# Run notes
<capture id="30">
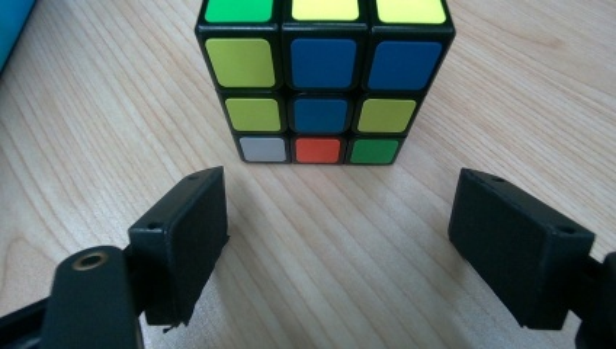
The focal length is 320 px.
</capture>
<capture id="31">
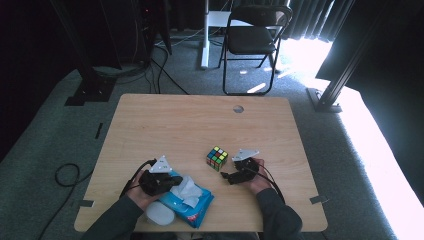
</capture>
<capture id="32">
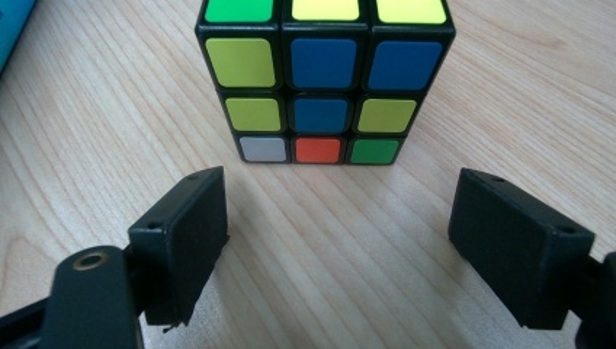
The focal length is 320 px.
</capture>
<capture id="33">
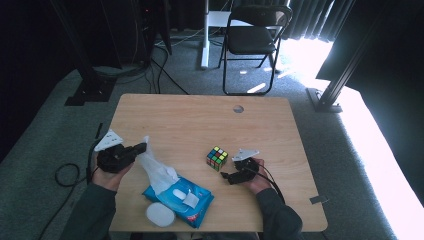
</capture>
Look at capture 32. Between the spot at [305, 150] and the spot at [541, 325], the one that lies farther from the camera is the spot at [305, 150].
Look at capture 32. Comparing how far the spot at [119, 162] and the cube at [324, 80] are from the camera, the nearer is the cube at [324, 80].
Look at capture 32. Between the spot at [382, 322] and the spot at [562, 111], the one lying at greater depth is the spot at [562, 111].
